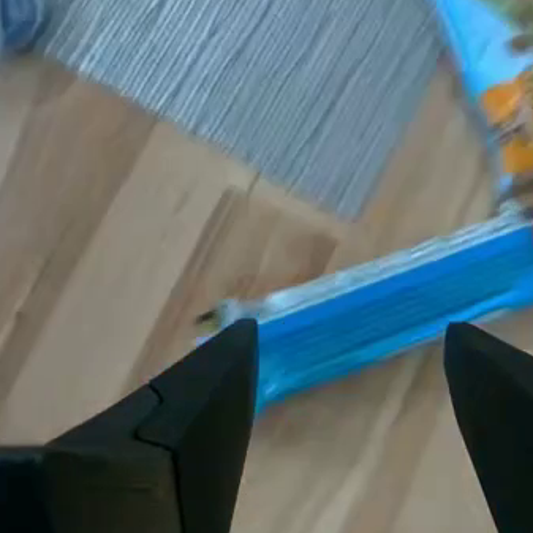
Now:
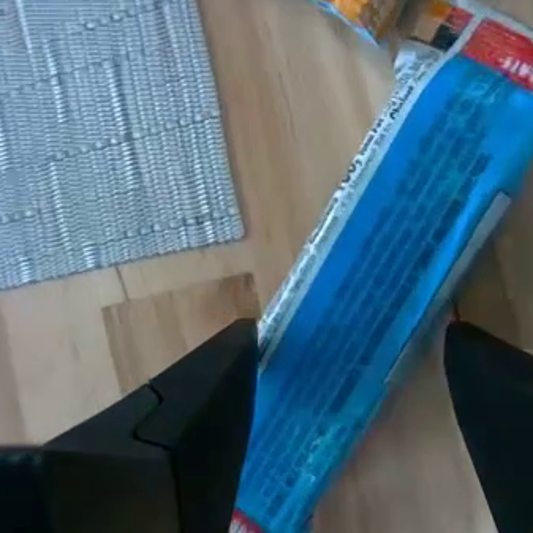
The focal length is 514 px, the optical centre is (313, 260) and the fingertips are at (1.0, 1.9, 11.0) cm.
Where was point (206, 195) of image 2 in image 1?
[349, 179]
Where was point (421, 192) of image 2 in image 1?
[460, 283]
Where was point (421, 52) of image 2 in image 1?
[516, 210]
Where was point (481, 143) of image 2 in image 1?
[514, 280]
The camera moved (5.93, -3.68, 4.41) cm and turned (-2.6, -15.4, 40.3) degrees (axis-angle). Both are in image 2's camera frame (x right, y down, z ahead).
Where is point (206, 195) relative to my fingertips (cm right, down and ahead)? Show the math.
In image 1: (349, 179)
Lens distortion: small
With the camera's turn undone = (349, 179) rotated by (2.6, 15.4, -40.3) degrees = (409, 101)
Parallax in x = 409 − 206 = 203 px
Pixels from centre = 409 − 313 = 96 px
Depth = (focal length × move right − pixels from centre × move ahead) / parallax = (514 × 5.93 − 96 × 4.41) / 203 = (3048.02 − 423.36) / 203 = 2624.66 / 203 = 12.9 cm
Right of the camera = (x − centre x) × depth / focal length = (206 − 313) × 12.9 / 514 = -2.7 cm
Down from the camera = (y − centre y) × depth / focal length = (195 − 260) × 12.9 / 514 = -1.6 cm
Offset = (right, down, depth) − fingertips = (-2.7, -1.6, 12.9) − (1.0, 1.9, 11.0) = (-3.7, -3.5, 1.9) cm
If I closed now, would that point be between the fingertips? no
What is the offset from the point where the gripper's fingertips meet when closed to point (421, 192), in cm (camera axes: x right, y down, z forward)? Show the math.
In image 1: (460, 283)
Lens distortion: small
With the camera's turn undone = (460, 283) rotated by (2.6, 15.4, -40.3) degrees = (583, 99)
Parallax in x = 583 − 421 = 162 px
Pixels from centre = 583 − 313 = 270 px
Depth = (focal length × move right − pixels from centre × move ahead) / parallax = (514 × 5.93 − 270 × 4.41) / 162 = (3048.02 − 1190.7) / 162 = 1857.32 / 162 = 11.5 cm
Right of the camera = (x − centre x) × depth / focal length = (421 − 313) × 11.5 / 514 = 2.4 cm
Down from the camera = (y − centre y) × depth / focal length = (192 − 260) × 11.5 / 514 = -1.5 cm
Offset = (right, down, depth) − fingertips = (2.4, -1.5, 11.5) − (1.0, 1.9, 11.0) = (1.4, -3.4, 0.5) cm
If I closed now, would that point be between the fingertips? no
